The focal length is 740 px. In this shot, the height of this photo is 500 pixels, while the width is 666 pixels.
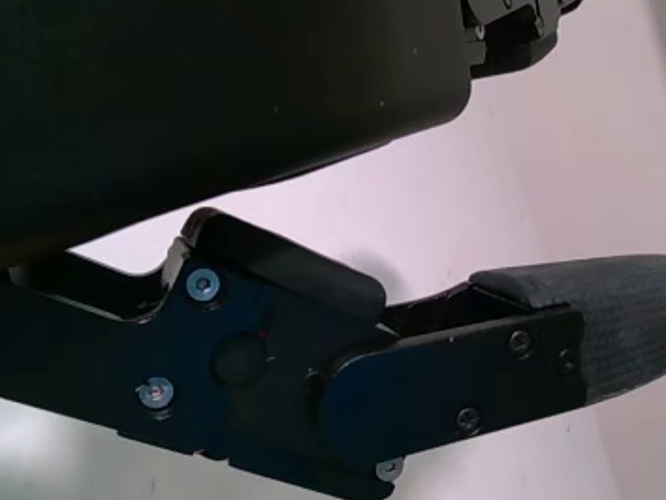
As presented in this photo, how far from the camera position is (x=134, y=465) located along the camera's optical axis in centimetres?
24.4

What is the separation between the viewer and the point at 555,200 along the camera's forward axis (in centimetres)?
65.5

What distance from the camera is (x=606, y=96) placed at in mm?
616

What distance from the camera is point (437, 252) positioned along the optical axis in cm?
49.0

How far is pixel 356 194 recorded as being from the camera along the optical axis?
40.8 cm

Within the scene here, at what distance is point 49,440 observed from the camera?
0.724 feet

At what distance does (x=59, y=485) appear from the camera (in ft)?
0.73

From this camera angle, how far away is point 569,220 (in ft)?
2.16

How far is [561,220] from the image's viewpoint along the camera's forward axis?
2.163 feet

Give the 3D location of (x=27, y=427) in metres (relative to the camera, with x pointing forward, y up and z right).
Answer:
(0.215, -0.050, -0.086)
